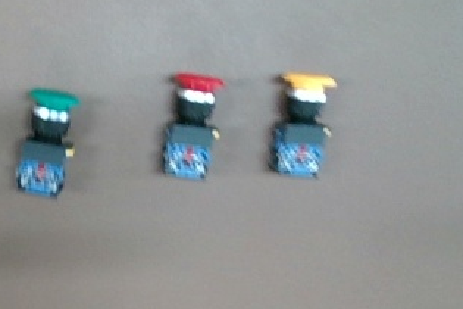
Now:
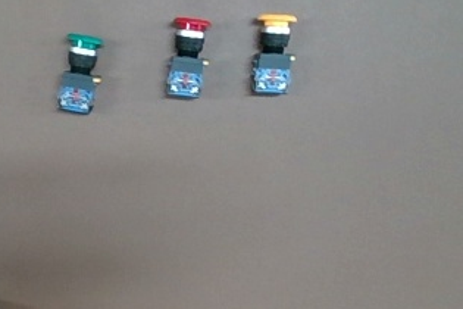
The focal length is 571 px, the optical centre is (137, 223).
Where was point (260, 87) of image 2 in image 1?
[285, 166]
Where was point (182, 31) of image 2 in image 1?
[187, 92]
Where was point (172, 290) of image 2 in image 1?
out of view
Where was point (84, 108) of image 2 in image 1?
[52, 188]
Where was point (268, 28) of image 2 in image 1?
[297, 92]
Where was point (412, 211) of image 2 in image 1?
out of view
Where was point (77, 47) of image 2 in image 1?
[43, 109]
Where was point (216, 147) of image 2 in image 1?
[222, 237]
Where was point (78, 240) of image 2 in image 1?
out of view
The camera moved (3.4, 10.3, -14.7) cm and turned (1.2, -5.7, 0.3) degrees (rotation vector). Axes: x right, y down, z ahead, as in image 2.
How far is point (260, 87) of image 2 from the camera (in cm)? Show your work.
Match in image 1: (285, 166)
Lens distortion: small
With the camera's turn undone = (285, 166) rotated by (-1.2, 5.7, -0.3) degrees = (347, 176)
Disparity in y = 176 - 87 = 89 px
Pixels from centre = 176 - 223 = -47 px
Depth = (focal length * move down - pixels from centre * move ahead) / disparity = (571 * 10.3 - (-47) * (-14.7)) / 89 = (5881.3 - 690.9) / 89 = 5190.4 / 89 = 58.3 cm
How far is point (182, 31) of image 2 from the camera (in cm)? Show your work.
Match in image 1: (187, 92)
Lens distortion: small
With the camera's turn undone = (187, 92) rotated by (-1.2, 5.7, -0.3) degrees = (244, 102)
Disparity in y = 102 - 31 = 71 px
Pixels from centre = 102 - 223 = -121 px
Depth = (focal length * move down - pixels from centre * move ahead) / disparity = (571 * 10.3 - (-121) * (-14.7)) / 71 = (5881.3 - 1778.7) / 71 = 4102.6 / 71 = 57.8 cm
